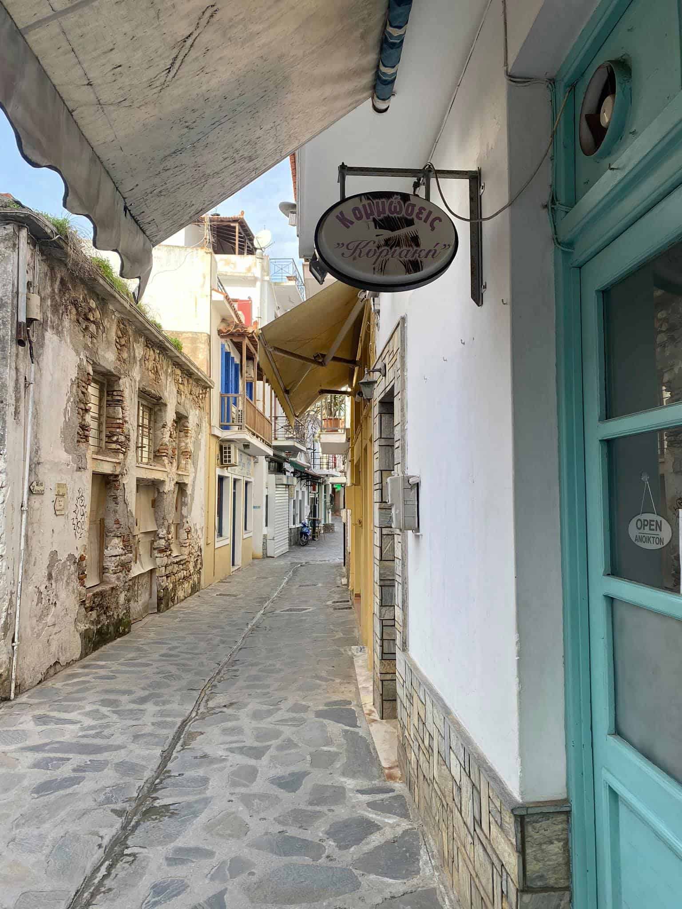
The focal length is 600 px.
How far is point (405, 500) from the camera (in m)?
3.678
